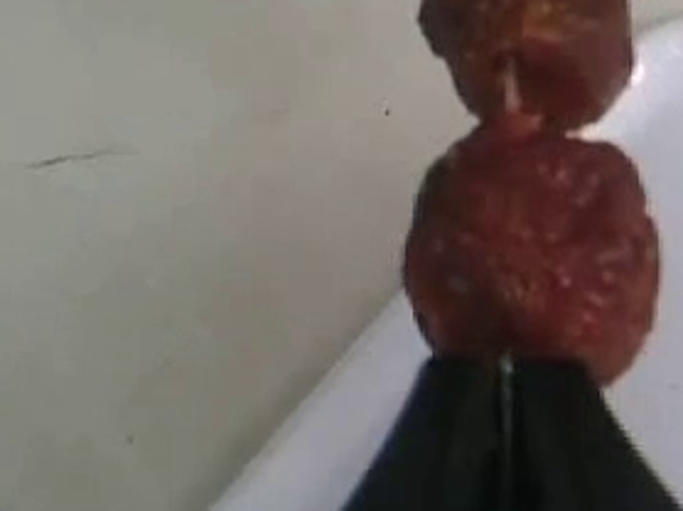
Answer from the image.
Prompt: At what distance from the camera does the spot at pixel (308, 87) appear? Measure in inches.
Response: 16.2 inches.

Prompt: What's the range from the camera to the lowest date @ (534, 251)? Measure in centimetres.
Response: 10.9 centimetres.

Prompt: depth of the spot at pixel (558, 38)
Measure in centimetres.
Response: 11.5 centimetres.

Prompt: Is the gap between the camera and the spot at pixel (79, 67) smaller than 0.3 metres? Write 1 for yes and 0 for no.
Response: 0

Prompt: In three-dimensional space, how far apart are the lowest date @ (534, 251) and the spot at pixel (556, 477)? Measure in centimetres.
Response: 2.4 centimetres.

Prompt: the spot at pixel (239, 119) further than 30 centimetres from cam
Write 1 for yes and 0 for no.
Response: 1

